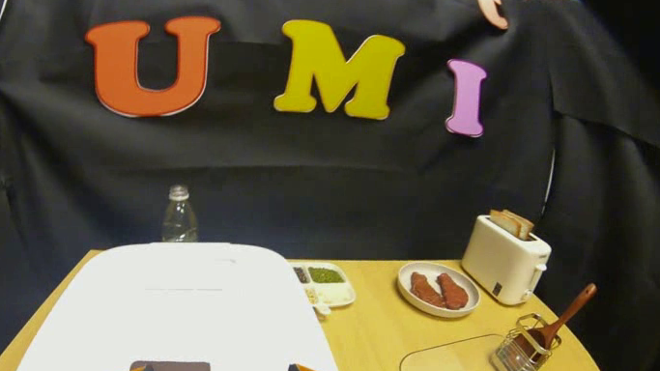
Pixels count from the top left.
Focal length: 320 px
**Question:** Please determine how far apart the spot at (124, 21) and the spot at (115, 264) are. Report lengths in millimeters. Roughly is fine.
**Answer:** 648 millimetres.

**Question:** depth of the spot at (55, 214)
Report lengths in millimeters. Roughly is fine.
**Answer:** 541 millimetres.

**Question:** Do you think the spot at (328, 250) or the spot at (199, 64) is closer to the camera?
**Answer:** The spot at (199, 64).

